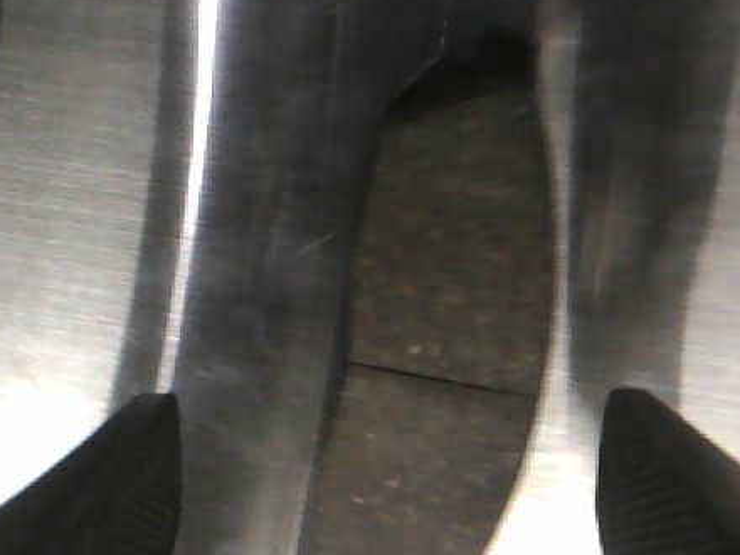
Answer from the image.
Q1. Let me know whether the point at (x=367, y=303) is farther from the camera than 200 millimeters.
Options: Yes | No
A1. No

Q2. What depth would a depth sensor at the camera report for the point at (x=666, y=116)?
Options: 351 millimeters | 222 millimeters | 555 millimeters | 140 millimeters
A2. 140 millimeters

Q3. What's the straight distance from the point at (x=367, y=303) over to the point at (x=280, y=2)?
Options: 55 millimeters | 101 millimeters
A3. 55 millimeters

Q4. Tell me how far into the scene the point at (x=330, y=498) sits, measured from the camera.
Options: 341 millimeters | 155 millimeters
A4. 155 millimeters

Q5. what depth is the point at (x=155, y=483) at
Options: 177 millimeters | 105 millimeters
A5. 105 millimeters

Q6. Is distance camera to the point at (x=416, y=78) smaller than 230 millimeters?
Options: No | Yes
A6. Yes

